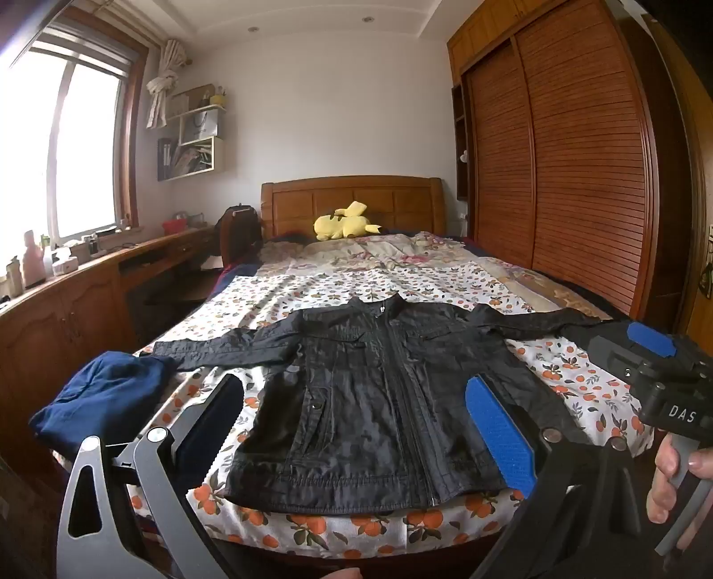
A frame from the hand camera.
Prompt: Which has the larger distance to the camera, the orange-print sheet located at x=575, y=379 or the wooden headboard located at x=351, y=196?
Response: wooden headboard

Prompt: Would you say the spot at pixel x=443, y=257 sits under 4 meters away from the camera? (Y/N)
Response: Y

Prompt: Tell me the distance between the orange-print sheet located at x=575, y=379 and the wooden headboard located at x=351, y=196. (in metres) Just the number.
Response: 1.98

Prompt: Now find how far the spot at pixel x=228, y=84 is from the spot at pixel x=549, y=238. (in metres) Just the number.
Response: 2.68

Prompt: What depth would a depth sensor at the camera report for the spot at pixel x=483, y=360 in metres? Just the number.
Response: 0.53

